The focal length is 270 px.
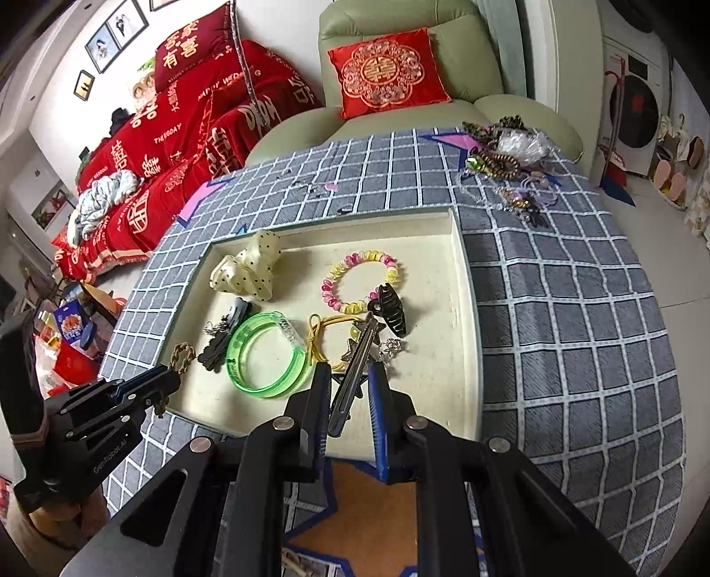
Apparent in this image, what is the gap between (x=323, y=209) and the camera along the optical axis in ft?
1.103

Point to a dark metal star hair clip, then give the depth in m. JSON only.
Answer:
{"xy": [359, 356], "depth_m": 0.128}

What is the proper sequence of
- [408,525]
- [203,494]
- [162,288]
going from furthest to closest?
[162,288] > [408,525] > [203,494]

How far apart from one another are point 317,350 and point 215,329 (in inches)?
4.83

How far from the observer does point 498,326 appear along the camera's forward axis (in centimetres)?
19.3

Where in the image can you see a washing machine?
(633, 106)

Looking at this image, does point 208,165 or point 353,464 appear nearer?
point 353,464

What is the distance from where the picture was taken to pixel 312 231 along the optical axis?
0.920ft

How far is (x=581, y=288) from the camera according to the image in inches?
7.22

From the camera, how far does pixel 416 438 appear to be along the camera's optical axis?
7.2cm

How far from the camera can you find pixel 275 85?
1.032m

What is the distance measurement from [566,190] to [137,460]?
2.073 ft

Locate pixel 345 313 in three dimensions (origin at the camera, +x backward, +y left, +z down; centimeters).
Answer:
(-23.2, 0.2, 0.8)

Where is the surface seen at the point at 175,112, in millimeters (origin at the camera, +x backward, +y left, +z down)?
(-1149, 1095, -1208)

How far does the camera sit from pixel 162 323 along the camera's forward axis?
314mm

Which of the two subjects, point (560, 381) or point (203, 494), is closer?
point (203, 494)

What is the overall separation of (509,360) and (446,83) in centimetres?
105.7

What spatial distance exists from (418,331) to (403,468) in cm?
15.2

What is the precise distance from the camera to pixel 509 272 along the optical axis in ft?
0.700
